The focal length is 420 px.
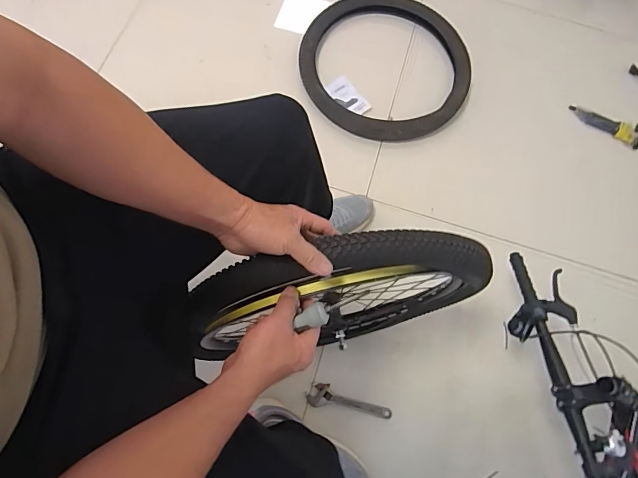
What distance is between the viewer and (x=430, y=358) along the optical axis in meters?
0.98

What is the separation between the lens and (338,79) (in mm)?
1161

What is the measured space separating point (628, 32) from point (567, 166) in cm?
50.2

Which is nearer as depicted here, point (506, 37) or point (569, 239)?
point (569, 239)

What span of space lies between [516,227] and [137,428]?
0.98 m

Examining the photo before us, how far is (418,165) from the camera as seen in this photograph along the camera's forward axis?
3.724ft

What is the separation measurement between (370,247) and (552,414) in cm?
77.0

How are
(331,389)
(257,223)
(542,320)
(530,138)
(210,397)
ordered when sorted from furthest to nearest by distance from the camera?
(530,138) → (331,389) → (542,320) → (257,223) → (210,397)

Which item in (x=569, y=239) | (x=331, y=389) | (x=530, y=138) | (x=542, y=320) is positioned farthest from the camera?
(x=530, y=138)

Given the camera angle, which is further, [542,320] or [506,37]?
[506,37]

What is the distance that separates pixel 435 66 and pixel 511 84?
253 mm

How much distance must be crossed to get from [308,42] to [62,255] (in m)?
0.95

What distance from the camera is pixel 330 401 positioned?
0.91m

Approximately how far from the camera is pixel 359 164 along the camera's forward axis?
1.11 meters

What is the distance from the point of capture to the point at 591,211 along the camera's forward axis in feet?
3.53

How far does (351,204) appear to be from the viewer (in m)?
1.02

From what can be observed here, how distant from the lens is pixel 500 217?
1.08m

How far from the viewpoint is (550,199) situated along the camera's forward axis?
43.03 inches

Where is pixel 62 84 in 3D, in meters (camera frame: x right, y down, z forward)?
(-0.203, -0.122, 0.332)

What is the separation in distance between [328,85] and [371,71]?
0.13 m

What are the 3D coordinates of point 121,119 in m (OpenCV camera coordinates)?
(-0.173, -0.105, 0.367)

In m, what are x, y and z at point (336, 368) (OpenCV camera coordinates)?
(0.039, 0.292, 0.940)
